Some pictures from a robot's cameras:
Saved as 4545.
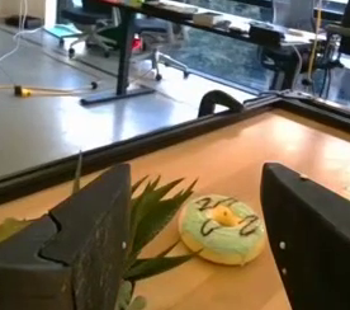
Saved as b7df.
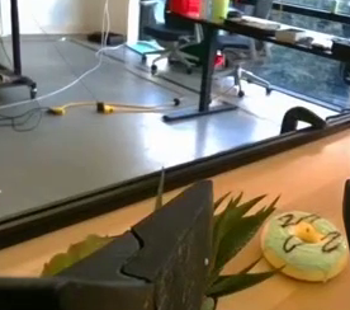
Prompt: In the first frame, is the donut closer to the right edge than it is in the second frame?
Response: no

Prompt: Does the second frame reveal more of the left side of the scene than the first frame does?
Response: yes

